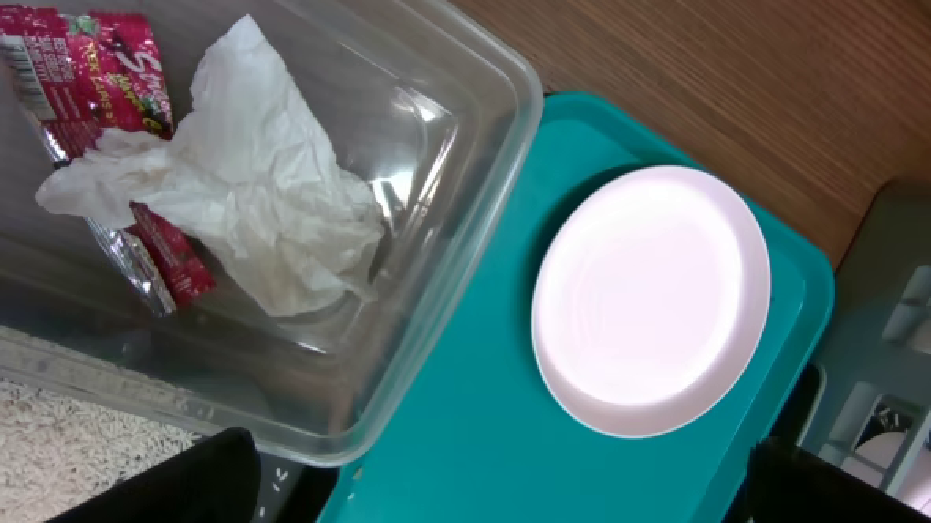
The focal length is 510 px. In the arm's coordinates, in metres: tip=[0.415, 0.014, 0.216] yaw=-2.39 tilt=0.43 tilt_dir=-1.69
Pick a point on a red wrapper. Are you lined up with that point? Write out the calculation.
Red wrapper: at (82, 60)
Going straight down, the gripper lands at: (379, 267)
Gap right in the picture ≈ -0.125 m
Gap up in the picture ≈ 0.100 m
Picture right, in the arm's axes = (cos(yaw), sin(yaw)) = (cos(-2.39), sin(-2.39)) = (-0.731, -0.683)
Picture up, in the arm's axes = (-sin(yaw), cos(yaw)) = (0.683, -0.731)
Move = gap right × picture right + gap up × picture up = -0.125 × (-0.731, -0.683) + 0.100 × (0.683, -0.731) = (0.160, 0.012) m
New position = tip + move = (0.415, 0.014) + (0.160, 0.012) = (0.575, 0.026) m
Length of the move = √(0.160² + 0.012²) = 0.160 m
Lined up (within 0.02 m)? 0.160 ≥ 0.02, so no
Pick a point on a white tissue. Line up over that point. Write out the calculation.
White tissue: at (246, 181)
Going straight down, the gripper lands at: (379, 267)
Gap right in the picture ≈ -0.063 m
Gap up in the picture ≈ 0.050 m
Picture right, in the arm's axes = (cos(yaw), sin(yaw)) = (cos(-2.39), sin(-2.39)) = (-0.731, -0.683)
Picture up, in the arm's axes = (-sin(yaw), cos(yaw)) = (0.683, -0.731)
Move = gap right × picture right + gap up × picture up = -0.063 × (-0.731, -0.683) + 0.050 × (0.683, -0.731) = (0.080, 0.006) m
New position = tip + move = (0.415, 0.014) + (0.080, 0.006) = (0.495, 0.020) m
Length of the move = √(0.080² + 0.006²) = 0.080 m
Lined up to begin with (within 0.02 m)? 0.080 ≥ 0.02, so no
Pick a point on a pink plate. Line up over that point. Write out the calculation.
Pink plate: at (652, 284)
Going straight down, the gripper lands at: (379, 267)
Gap right in the picture ≈ 0.185 m
Gap up in the picture ≈ -0.018 m
Picture right, in the arm's axes = (cos(yaw), sin(yaw)) = (cos(-2.39), sin(-2.39)) = (-0.731, -0.683)
Picture up, in the arm's axes = (-sin(yaw), cos(yaw)) = (0.683, -0.731)
Move = gap right × picture right + gap up × picture up = 0.185 × (-0.731, -0.683) + (-0.018) × (0.683, -0.731) = (-0.148, -0.113) m
New position = tip + move = (0.415, 0.014) + (-0.148, -0.113) = (0.267, -0.099) m
Length of the move = √((-0.148)² + (-0.113)²) = 0.186 m
Lined up to begin with (within 0.02 m)? 0.186 ≥ 0.02, so no
